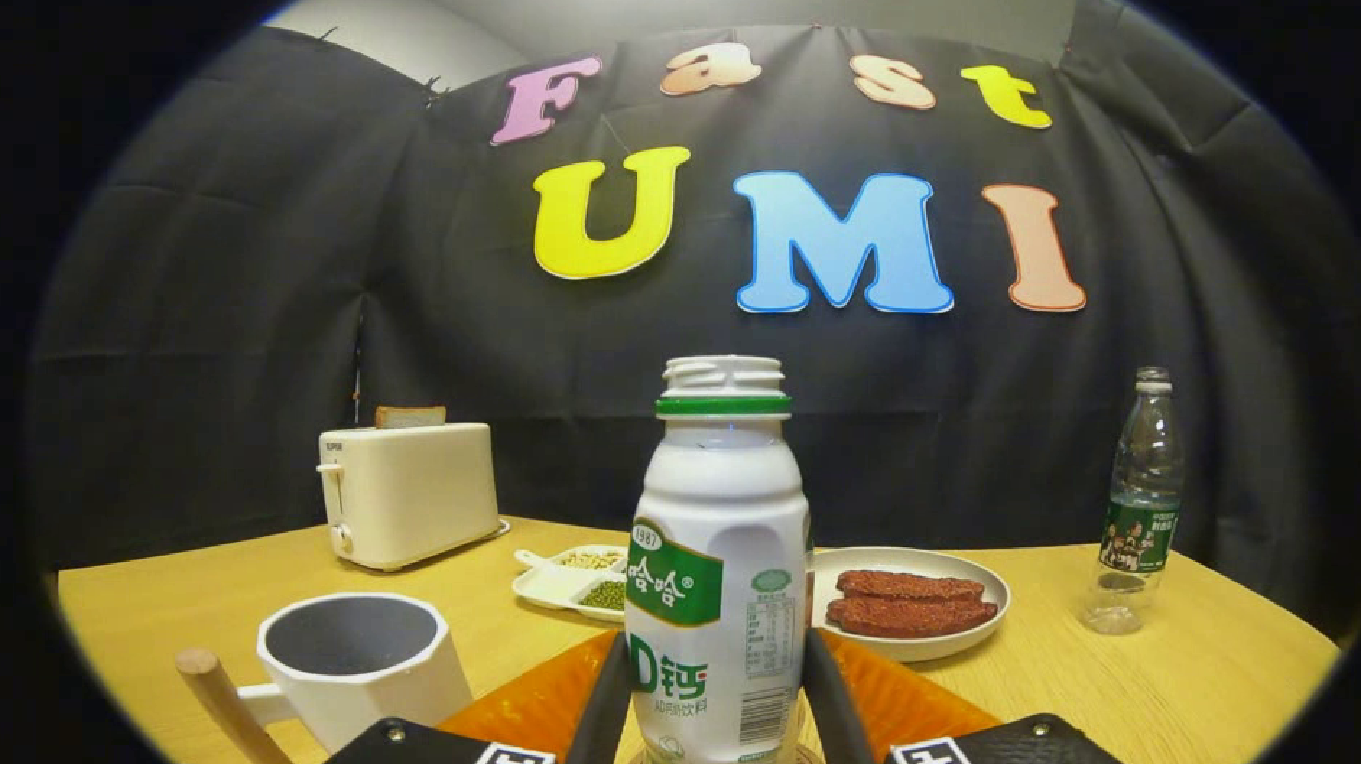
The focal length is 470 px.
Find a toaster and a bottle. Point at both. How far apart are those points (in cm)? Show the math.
Toaster: at (408, 478), depth: about 47.9 cm
Bottle: at (715, 589), depth: about 10.9 cm
Difference in the image plane: about 37.1 cm
Depth difference = 47.9 - 10.9 = 37.0 cm
Straight-line distance = sqrt(difference in the image plane^2 + depth difference^2) = sqrt(37.1^2 + 37.0^2) = 52.4 cm
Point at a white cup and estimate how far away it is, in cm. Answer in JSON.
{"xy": [356, 652], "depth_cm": 13.4}
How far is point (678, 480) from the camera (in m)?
0.112
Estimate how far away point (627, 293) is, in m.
0.793
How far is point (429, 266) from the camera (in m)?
0.892
